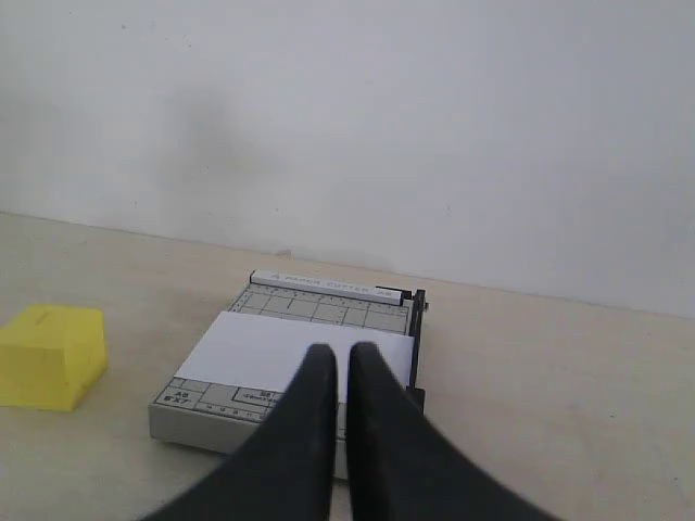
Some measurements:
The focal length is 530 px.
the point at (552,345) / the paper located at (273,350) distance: 30 cm
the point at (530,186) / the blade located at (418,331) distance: 25 cm
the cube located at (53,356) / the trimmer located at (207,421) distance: 14 cm
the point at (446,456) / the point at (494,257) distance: 63 cm
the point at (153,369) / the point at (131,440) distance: 9 cm
